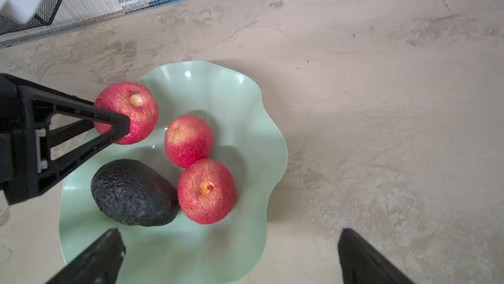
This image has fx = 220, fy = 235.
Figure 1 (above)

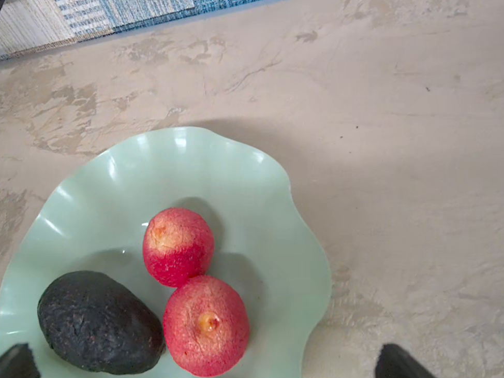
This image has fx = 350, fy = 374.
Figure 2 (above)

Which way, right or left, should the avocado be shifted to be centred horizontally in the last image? right
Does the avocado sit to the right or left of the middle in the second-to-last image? left
